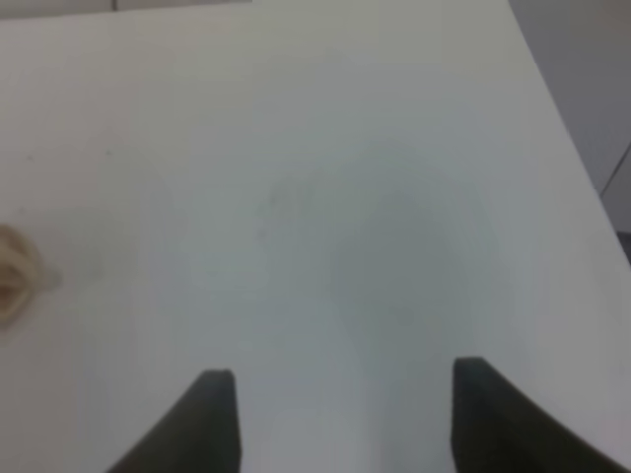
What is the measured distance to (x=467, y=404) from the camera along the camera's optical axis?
0.347ft

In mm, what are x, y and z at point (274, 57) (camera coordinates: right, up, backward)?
(-45, 185, -619)

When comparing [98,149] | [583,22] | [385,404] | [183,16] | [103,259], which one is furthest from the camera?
[583,22]

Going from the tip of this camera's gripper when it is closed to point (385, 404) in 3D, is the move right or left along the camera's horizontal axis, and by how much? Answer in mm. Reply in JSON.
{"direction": "right", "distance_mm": 43}

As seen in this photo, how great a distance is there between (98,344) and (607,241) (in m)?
0.40

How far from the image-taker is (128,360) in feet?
1.42

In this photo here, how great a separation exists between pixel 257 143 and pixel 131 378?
238mm

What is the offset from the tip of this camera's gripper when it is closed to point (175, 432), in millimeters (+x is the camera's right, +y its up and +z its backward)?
(-24, 0, 29)

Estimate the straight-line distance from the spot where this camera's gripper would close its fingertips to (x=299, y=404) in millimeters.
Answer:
305

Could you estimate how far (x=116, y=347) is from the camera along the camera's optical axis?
43.8 cm

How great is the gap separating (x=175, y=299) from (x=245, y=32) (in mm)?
325

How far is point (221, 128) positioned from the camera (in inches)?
22.13

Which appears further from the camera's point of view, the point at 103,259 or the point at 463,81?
the point at 463,81

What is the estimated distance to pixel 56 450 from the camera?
1.299ft

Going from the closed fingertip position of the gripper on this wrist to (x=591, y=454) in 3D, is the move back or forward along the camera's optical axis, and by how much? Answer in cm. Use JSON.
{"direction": "back", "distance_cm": 3.8}

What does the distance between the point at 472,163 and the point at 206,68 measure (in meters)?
0.28

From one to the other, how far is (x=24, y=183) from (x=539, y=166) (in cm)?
45.2

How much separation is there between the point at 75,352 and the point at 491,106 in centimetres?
42.3

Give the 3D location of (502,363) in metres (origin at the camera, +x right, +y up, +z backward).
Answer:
(0.131, -0.090, -0.430)

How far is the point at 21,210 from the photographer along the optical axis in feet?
1.67

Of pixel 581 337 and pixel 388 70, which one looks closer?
pixel 581 337

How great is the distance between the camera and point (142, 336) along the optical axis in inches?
17.41

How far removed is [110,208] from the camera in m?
0.51

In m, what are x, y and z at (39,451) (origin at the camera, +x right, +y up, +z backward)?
(-0.181, -0.140, -0.396)

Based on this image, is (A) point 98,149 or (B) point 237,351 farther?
(A) point 98,149

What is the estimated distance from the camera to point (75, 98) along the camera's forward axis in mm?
588

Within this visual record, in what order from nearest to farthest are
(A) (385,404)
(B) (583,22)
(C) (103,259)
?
(A) (385,404) → (C) (103,259) → (B) (583,22)
